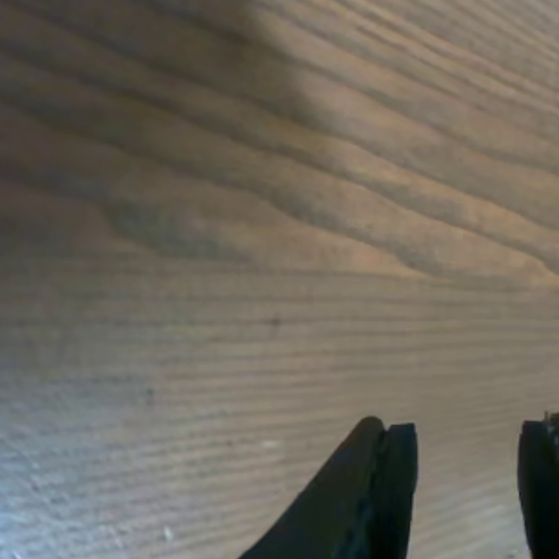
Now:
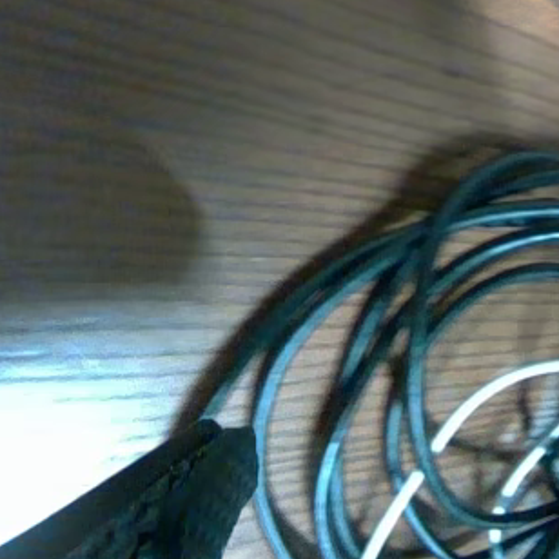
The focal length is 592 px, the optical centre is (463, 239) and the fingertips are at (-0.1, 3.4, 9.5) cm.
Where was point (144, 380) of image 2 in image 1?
out of view
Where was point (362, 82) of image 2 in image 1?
[188, 352]
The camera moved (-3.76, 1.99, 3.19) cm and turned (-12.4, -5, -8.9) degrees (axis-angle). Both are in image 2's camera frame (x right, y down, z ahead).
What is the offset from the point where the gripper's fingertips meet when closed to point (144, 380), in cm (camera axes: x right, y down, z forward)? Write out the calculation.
Same point in image 1: out of view, so can't triangulate
Depth by eye: about 11.8 cm
Right of the camera = (x - centre x) * depth / focal length = (144 - 463) * 11.8 / 592 = -6.4 cm
Down from the camera = (y - centre y) * depth / focal length = (380 - 239) * 11.8 / 592 = 2.8 cm
Offset = (right, down, depth) - fingertips = (-6.4, 2.8, 11.8) - (-0.1, 3.4, 9.5) = (-6.3, -0.6, 2.3) cm
Would the fingertips close on that exact spot? no
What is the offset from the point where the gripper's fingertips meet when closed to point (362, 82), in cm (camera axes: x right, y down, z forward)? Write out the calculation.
Same point in image 1: (188, 352)
Lens distortion: small
Corrected for the turn = (188, 352) rotated by (12.4, 5, 8.9) degrees = (247, 183)
Shift in x = 247 - 362 = -115 px
Pixels from centre = 247 - 463 = -216 px
Depth = (focal length * move right - pixels from centre * move ahead) / shift = (592 * (-3.76) - (-216) * 3.19) / (-115) = (-2225.92 - (-689.04)) / (-115) = -1536.88 / (-115) = 13.4 cm
Right of the camera = (x - centre x) * depth / focal length = (362 - 463) * 13.4 / 592 = -2.3 cm
Down from the camera = (y - centre y) * depth / focal length = (82 - 239) * 13.4 / 592 = -3.6 cm
Offset = (right, down, depth) - fingertips = (-2.3, -3.6, 13.4) - (-0.1, 3.4, 9.5) = (-2.2, -7.0, 3.9) cm
Would the fingertips close on that exact spot? no
